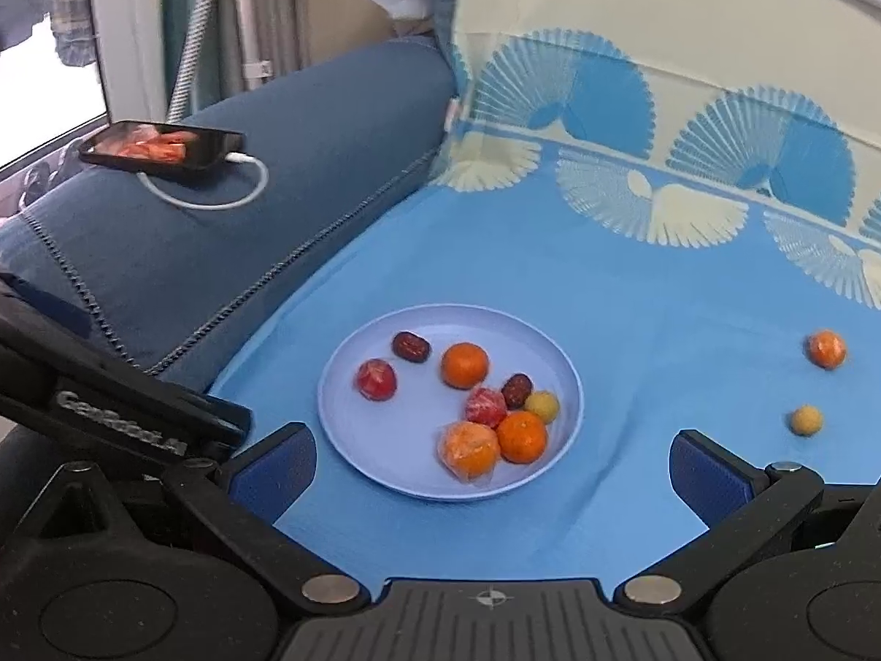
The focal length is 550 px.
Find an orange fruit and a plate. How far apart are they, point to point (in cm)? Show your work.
Orange fruit: at (520, 434), depth ≈ 37.1 cm
Plate: at (390, 440), depth ≈ 38.8 cm
Offset across the image ≈ 9.5 cm
Depth offset = 38.8 − 37.1 = 1.7 cm
Total distance = √(offset across the image² + depth offset²) = √(9.5² + 1.7²) = 9.7 cm
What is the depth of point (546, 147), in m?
0.759
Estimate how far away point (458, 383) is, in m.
0.423
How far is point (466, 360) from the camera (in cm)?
42.3
